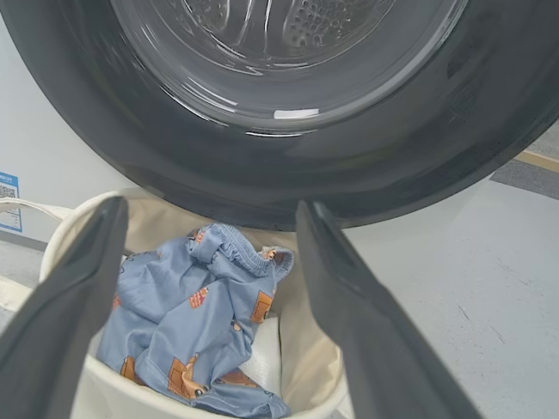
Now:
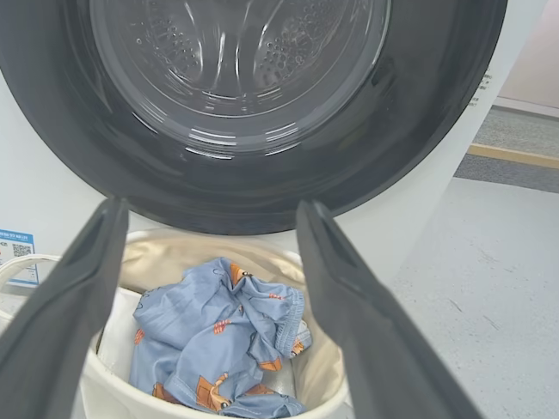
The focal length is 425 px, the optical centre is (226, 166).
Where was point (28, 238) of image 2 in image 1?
[13, 180]
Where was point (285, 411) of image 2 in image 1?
[266, 411]
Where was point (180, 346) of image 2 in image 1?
[156, 320]
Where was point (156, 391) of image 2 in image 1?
[126, 366]
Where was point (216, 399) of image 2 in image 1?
[189, 385]
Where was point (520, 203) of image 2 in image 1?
[544, 213]
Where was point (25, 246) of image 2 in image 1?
[9, 189]
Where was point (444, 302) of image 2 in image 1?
[450, 306]
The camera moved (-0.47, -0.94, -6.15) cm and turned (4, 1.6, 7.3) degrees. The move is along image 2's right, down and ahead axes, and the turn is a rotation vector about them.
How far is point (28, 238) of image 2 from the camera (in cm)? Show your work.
Same point in image 1: (13, 180)
Lens distortion: small
Corrected for the turn = (13, 180) rotated by (-4, -1.6, -7.3) degrees = (2, 239)
Shift in x = 2 − 28 = -26 px
Pixels from centre = 2 − 226 = -224 px
Depth = (focal length × move right − pixels from centre × move ahead) / shift = (425 × (-0.47) − (-224) × (-6.15)) / (-26) = (-199.75 − 1377.6) / (-26) = -1577.35 / (-26) = 60.7 cm
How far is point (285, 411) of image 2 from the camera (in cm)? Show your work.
Same point in image 1: (266, 411)
Lens distortion: small
Corrected for the turn = (266, 411) rotated by (-4, -1.6, -7.3) degrees = (290, 445)
Shift in y = 445 − 411 = 34 px
Pixels from centre = 445 − 166 = 279 px
Depth = (focal length × move down − pixels from centre × move ahead) / shift = (425 × (-0.94) − 279 × (-6.15)) / 34 = (-399.5 − (-1715.85)) / 34 = 1316.35 / 34 = 38.7 cm
